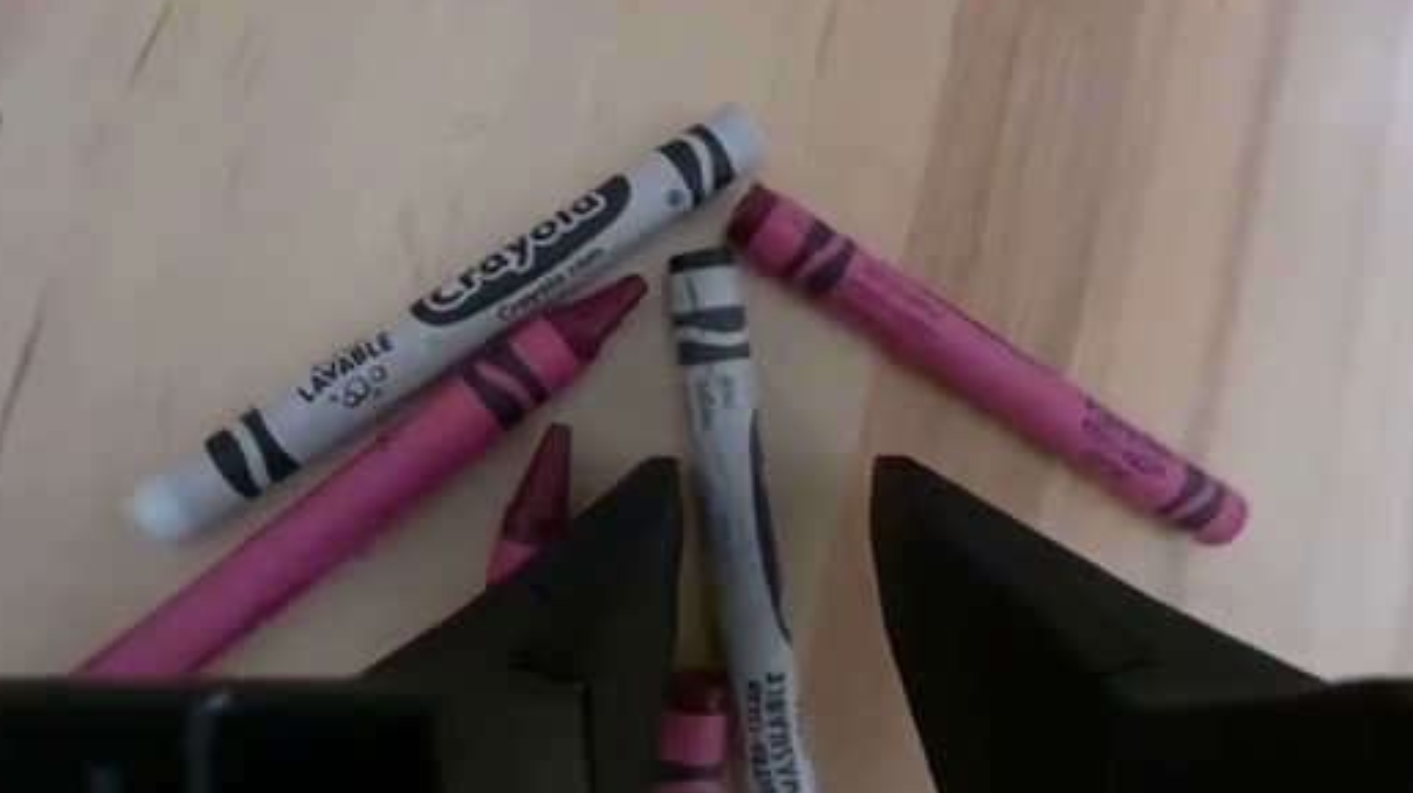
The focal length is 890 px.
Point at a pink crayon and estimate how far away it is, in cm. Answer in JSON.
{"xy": [530, 363], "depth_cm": 9.8}
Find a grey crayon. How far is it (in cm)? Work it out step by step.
Pixel: (506, 289)
Edges: (141, 526), (753, 124)
Size in pixels = √((753 - 141)² + (526 - 124)²) = 732 px
Actual size ≈ 8.0 cm
Depth = focal length · actual size / size in pixels = 890 · 8.0 / 732 = 9.7 cm
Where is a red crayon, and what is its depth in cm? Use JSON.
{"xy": [788, 240], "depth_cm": 10.8}
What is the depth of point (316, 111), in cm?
10.2
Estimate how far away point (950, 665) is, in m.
0.082
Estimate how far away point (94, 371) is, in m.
0.095
